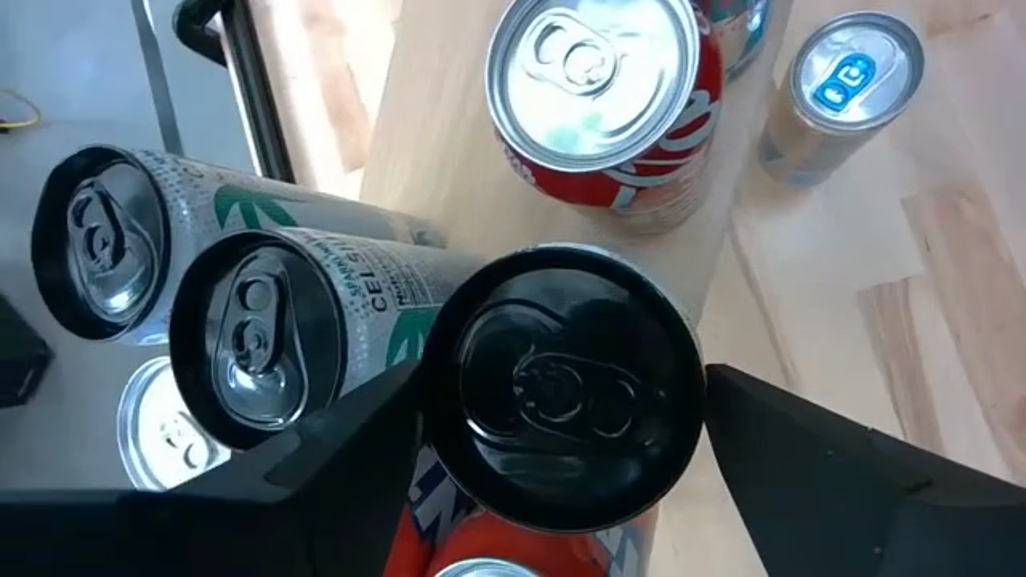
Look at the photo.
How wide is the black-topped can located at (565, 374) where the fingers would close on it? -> Approx. 55 millimeters
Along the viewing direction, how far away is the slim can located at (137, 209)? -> Approx. 134 millimeters
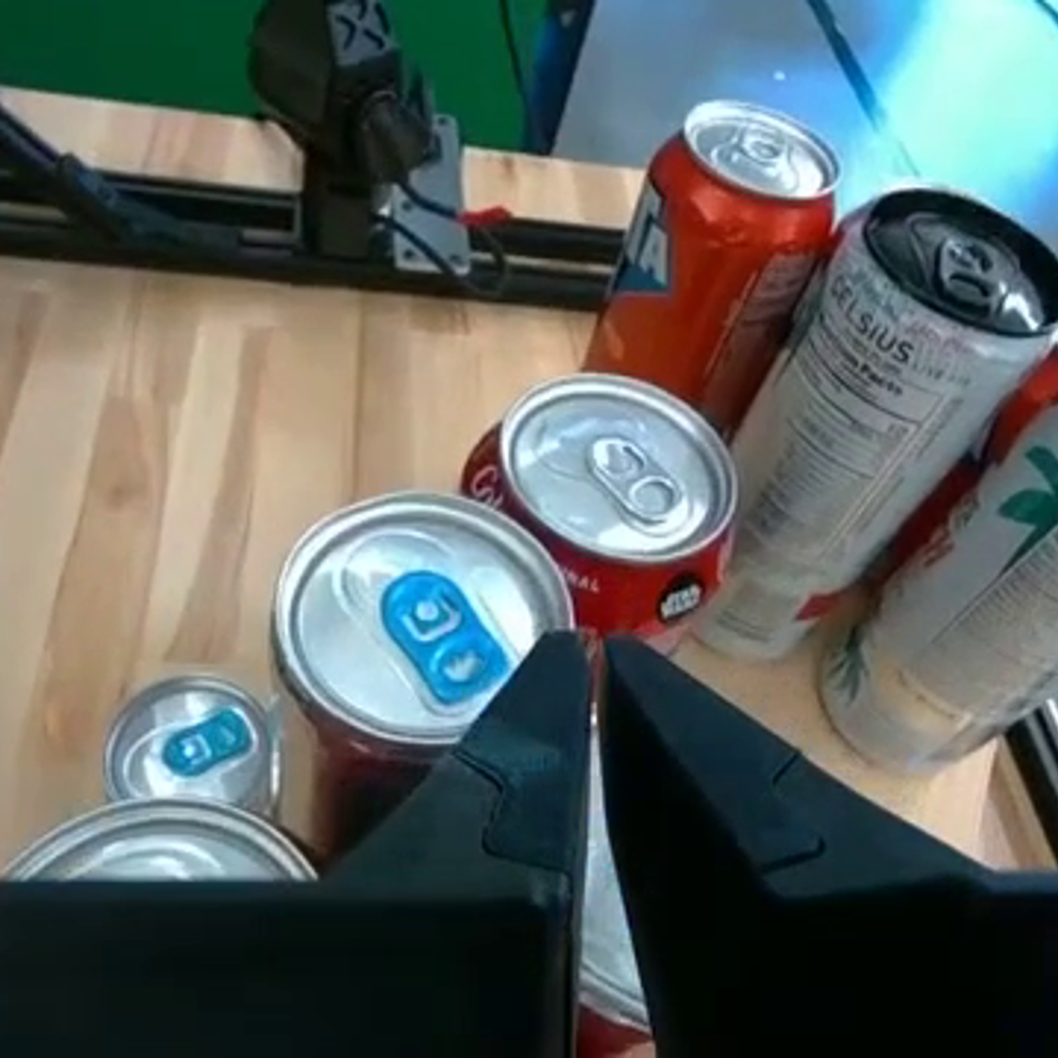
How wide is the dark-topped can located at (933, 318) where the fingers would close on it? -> Approx. 51 millimeters
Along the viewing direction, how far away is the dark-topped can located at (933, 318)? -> Approx. 219 millimeters
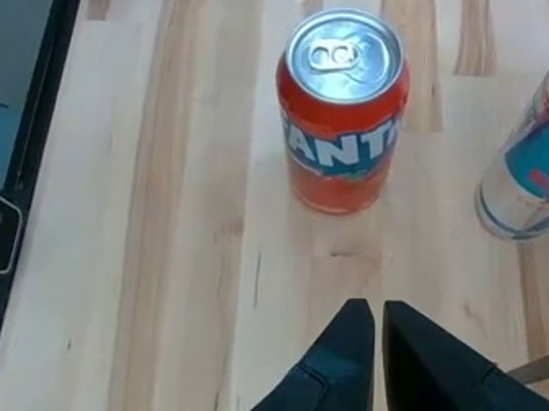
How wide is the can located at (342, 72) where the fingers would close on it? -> Approx. 58 millimeters
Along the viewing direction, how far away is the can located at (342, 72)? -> Approx. 243 millimeters
